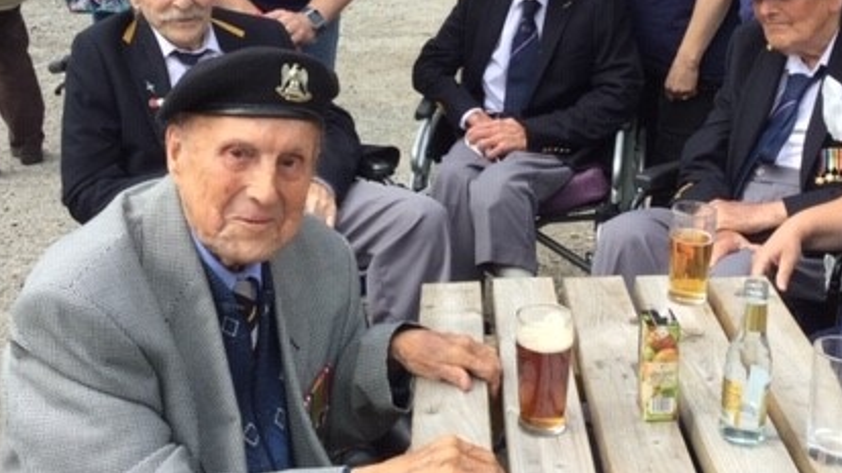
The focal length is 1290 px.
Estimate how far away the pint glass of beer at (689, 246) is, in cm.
265.8
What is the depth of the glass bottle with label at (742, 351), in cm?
207.0
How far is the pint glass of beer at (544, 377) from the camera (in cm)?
209.6
